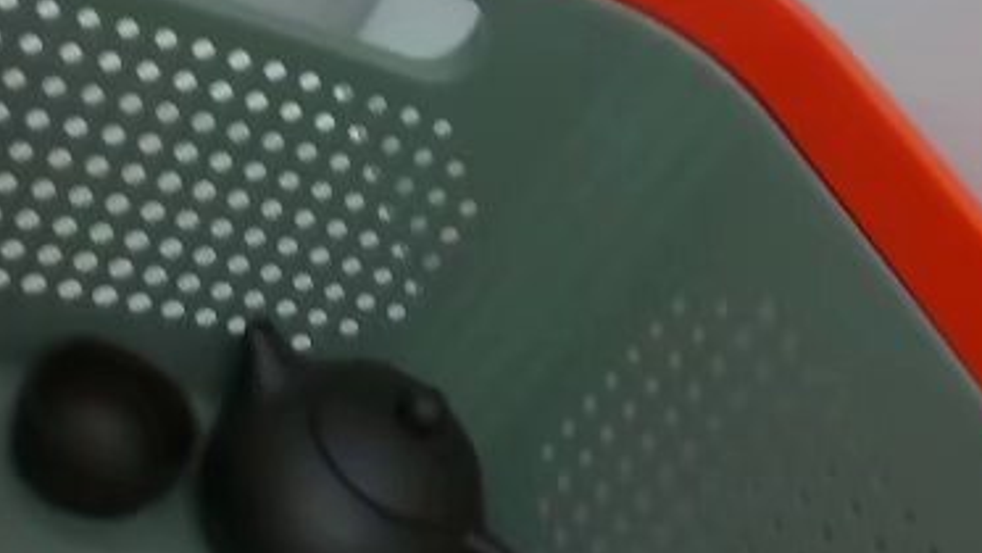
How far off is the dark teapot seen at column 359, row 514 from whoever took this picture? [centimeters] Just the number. 40.6
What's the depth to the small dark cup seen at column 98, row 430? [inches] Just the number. 16.4
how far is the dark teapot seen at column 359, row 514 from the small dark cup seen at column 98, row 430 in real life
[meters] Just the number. 0.072
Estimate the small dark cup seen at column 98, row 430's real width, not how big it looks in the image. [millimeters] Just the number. 47
